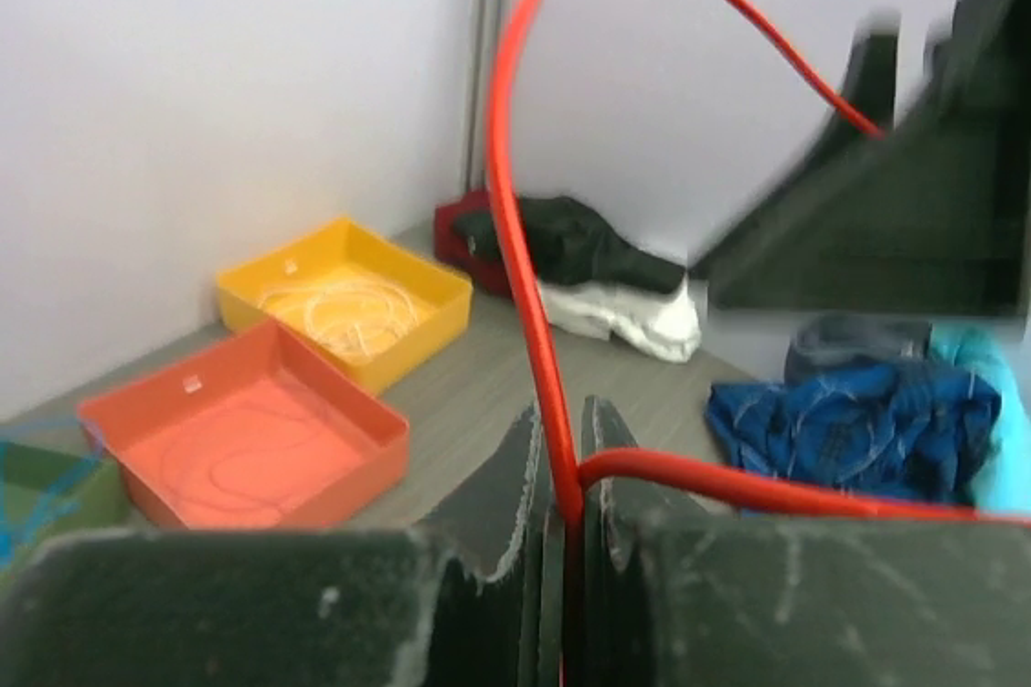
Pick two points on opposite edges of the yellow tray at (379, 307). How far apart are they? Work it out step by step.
Physical size ≈ 22.3 cm
Edge pixels: (256, 260), (447, 344)
Size in the image = sqrt((447 - 256)^2 + (344 - 260)^2) = 209 px
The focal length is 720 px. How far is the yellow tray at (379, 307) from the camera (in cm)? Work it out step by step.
Depth = focal length * physical size / size in the image = 720 * 22.3 / 209 = 76.8 cm
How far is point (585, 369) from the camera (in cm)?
80.7
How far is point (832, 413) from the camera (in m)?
0.684
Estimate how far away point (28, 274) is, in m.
0.587
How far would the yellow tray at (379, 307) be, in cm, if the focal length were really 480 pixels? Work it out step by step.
Depth = focal length * physical size / size in the image = 480 * 22.3 / 209 = 51.2 cm
